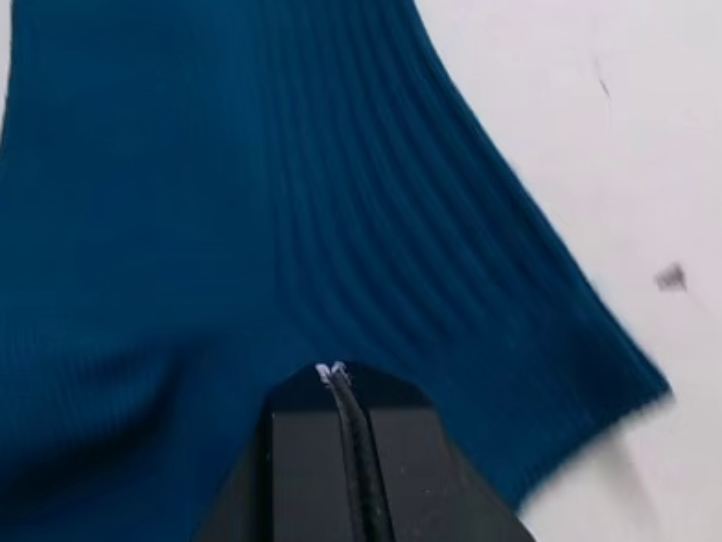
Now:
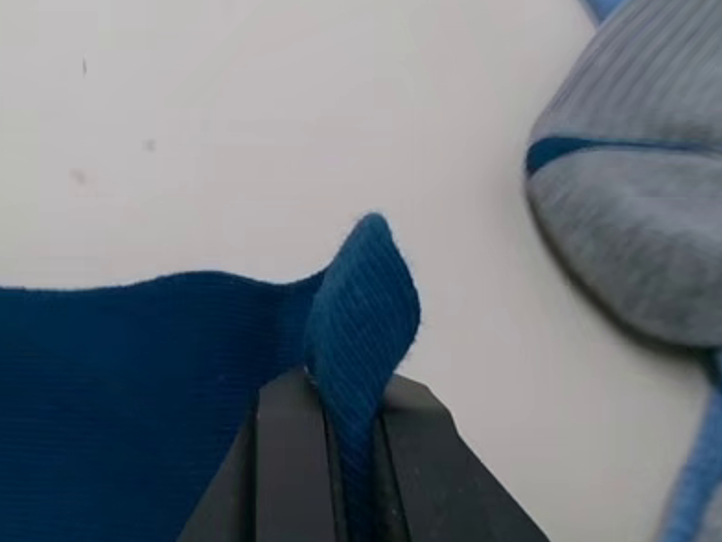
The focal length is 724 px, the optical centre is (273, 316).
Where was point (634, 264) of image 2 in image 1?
out of view
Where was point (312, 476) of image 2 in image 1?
on the gripper
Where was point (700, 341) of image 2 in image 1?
out of view
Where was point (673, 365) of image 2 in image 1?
out of view
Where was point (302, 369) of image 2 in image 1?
on the gripper
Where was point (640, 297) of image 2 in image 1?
out of view
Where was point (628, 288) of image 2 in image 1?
out of view
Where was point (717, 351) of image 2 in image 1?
out of view
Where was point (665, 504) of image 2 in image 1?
out of view
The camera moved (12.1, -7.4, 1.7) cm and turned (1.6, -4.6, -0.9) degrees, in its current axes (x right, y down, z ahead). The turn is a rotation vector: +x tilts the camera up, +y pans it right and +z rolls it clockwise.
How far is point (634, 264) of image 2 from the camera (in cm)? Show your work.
Match in image 1: out of view, so can't triangulate
Estimated depth ~ 13.7 cm
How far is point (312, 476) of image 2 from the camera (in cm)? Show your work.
Match in image 1: it moves with the camera, so can't triangulate
Estimated depth ~ 6.8 cm
